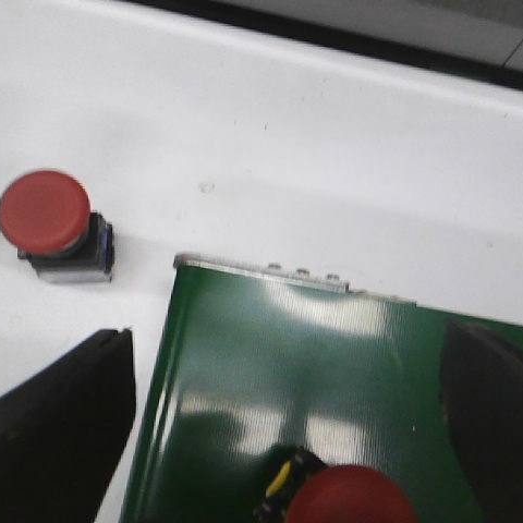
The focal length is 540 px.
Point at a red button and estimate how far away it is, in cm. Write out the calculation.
Position in the image: (43, 213)
Opposite edges: (12, 243), (75, 180)
Size in the image = √((75 − 12)² + (243 − 180)²) = 89 px
True size ≈ 3.7 cm
Depth = focal length × true size ÷ size in the image = 540 × 3.7 ÷ 89 = 22.4 cm
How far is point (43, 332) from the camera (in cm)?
28.9
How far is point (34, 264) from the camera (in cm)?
26.5
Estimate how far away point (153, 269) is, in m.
0.307
